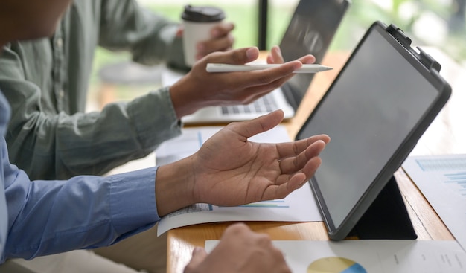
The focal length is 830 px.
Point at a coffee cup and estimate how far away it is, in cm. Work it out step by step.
Position in the image: (198, 28)
Edge pixels: (184, 62), (208, 6)
Apparent span = sqrt((208 - 184)^2 + (62 - 6)^2) = 61 px
Actual span ≈ 10.7 cm
Depth = focal length * actual span / apparent span = 830 * 10.7 / 61 = 145.6 cm
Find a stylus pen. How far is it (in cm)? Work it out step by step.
Position in the image: (262, 66)
Edge pixels: (207, 66), (332, 68)
Apparent span = sqrt((332 - 207)^2 + (68 - 66)^2) = 125 px
Actual span ≈ 17.6 cm
Depth = focal length * actual span / apparent span = 830 * 17.6 / 125 = 116.9 cm
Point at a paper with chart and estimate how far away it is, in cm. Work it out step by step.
Position in the image: (246, 212)
Edge pixels: (157, 163), (319, 213)
Apparent span = sqrt((319 - 157)^2 + (213 - 163)^2) = 170 px
Actual span ≈ 21.3 cm
Depth = focal length * actual span / apparent span = 830 * 21.3 / 170 = 104.0 cm
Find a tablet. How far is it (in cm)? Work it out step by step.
Position in the image: (371, 123)
Edge pixels: (329, 236), (408, 38)
Apparent span = sqrt((408 - 329)^2 + (236 - 38)^2) = 213 px
Actual span ≈ 25.9 cm
Depth = focal length * actual span / apparent span = 830 * 25.9 / 213 = 100.9 cm
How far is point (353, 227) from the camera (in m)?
0.997
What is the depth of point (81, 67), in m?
1.487
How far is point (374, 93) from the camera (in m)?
1.040
